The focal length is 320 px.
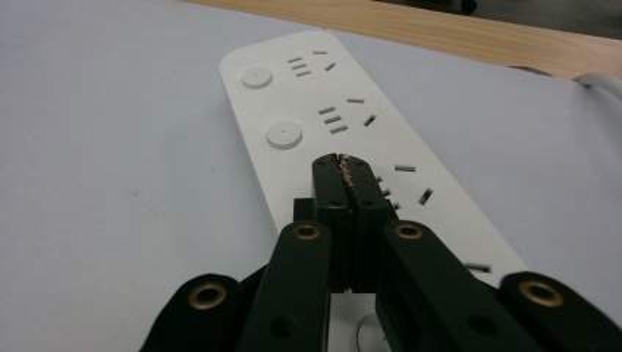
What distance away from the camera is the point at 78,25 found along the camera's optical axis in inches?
10.82

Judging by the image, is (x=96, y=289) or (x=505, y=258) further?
(x=96, y=289)

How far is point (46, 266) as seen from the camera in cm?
14.1

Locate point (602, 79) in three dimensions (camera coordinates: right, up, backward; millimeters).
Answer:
(159, 52, -173)

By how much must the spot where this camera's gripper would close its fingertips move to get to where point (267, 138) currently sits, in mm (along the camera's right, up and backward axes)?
(-26, 22, -19)

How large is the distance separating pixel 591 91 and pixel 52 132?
32.0 centimetres

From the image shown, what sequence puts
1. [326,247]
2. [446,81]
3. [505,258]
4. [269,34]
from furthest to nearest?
[269,34] → [446,81] → [505,258] → [326,247]

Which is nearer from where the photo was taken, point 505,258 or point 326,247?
point 326,247

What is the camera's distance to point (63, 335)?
0.402ft

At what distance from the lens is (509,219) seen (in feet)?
0.45

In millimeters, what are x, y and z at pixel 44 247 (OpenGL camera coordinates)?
(-123, -33, -147)

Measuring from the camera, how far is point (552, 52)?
24.1 cm

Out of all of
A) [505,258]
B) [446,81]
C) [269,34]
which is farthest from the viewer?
[269,34]

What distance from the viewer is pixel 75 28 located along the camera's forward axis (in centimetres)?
27.3

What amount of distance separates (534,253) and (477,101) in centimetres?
9.2

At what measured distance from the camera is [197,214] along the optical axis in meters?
0.15

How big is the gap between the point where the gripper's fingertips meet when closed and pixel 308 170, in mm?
13

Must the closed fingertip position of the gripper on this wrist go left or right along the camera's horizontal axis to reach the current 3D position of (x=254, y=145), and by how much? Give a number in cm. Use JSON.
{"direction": "left", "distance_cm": 3.2}

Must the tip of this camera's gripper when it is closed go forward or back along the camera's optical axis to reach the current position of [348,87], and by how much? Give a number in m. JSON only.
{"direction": "forward", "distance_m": 0.033}

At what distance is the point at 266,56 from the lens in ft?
0.54

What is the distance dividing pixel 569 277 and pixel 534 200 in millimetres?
36

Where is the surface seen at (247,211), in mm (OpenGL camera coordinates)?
(-30, -17, -152)

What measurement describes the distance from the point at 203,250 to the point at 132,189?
5.6 centimetres

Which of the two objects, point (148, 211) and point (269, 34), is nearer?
point (148, 211)

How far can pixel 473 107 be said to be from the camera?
18.0 cm

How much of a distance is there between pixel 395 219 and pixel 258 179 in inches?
2.37

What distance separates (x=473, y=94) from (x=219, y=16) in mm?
202
